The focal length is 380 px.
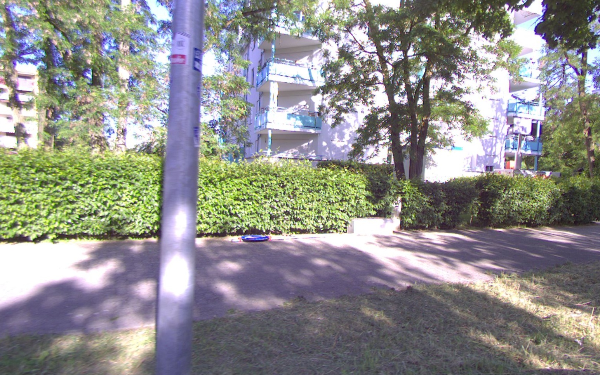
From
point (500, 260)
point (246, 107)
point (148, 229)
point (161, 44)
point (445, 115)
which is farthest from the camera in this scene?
point (445, 115)

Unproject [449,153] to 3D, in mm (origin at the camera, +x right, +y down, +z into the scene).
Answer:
(8047, -1779, 20288)

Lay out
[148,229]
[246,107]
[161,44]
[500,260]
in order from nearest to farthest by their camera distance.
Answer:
[161,44], [500,260], [148,229], [246,107]

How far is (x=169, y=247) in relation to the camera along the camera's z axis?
6.47 m

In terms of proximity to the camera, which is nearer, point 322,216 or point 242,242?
point 242,242

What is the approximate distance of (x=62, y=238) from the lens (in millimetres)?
6671

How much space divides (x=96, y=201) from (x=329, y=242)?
4164 mm

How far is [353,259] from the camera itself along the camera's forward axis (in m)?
6.22

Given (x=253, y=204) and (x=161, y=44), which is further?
(x=253, y=204)

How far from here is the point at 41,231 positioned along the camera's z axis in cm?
668

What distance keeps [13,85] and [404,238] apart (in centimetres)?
1401

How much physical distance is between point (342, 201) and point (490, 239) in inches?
138

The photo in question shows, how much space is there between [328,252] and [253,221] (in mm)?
1969

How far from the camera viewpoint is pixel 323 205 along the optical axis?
336 inches

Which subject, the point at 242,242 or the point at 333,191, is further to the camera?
the point at 333,191

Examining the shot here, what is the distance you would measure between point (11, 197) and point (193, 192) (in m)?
5.90

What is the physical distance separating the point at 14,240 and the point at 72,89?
20.1 feet

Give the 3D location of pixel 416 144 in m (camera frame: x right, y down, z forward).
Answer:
(4.89, -1.71, 15.84)

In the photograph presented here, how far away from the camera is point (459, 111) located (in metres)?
15.2

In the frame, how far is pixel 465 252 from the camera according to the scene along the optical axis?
714 centimetres

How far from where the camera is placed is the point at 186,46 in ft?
6.21

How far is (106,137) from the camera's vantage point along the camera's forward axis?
54.5 ft

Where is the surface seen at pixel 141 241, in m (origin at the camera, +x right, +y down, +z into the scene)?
(-2.76, 0.91, 6.80)
